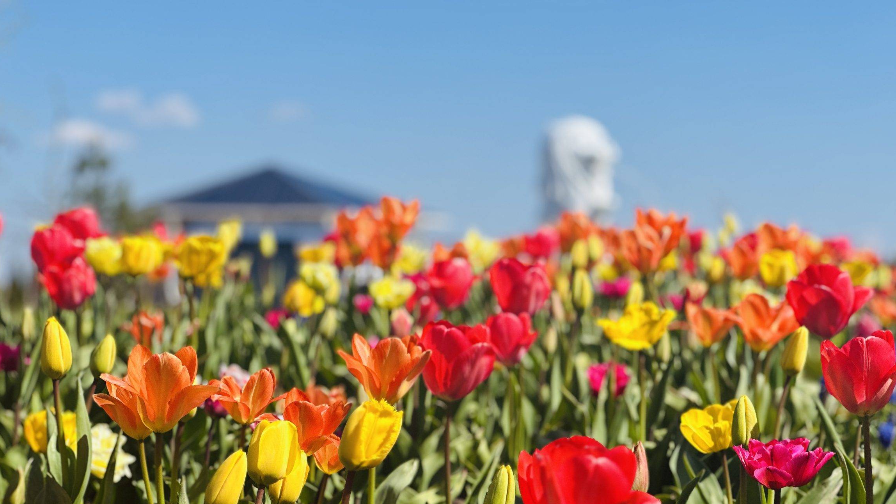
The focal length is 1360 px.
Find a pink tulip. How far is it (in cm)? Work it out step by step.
Location: (781, 462)
Edges: (739, 459), (825, 464)
Span in the image = sqrt((825 - 739)^2 + (464 - 459)^2) = 86 px
True span ≈ 5.8 cm
Distance = focal length * true span / span in the image = 1360 * 5.8 / 86 = 91.7 cm
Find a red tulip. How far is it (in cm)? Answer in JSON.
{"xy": [582, 493], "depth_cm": 71.8}
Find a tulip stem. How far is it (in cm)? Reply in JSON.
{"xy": [448, 471], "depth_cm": 114.0}
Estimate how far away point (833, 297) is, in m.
1.205
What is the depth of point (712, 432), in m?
1.028
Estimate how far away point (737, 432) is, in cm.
99.0
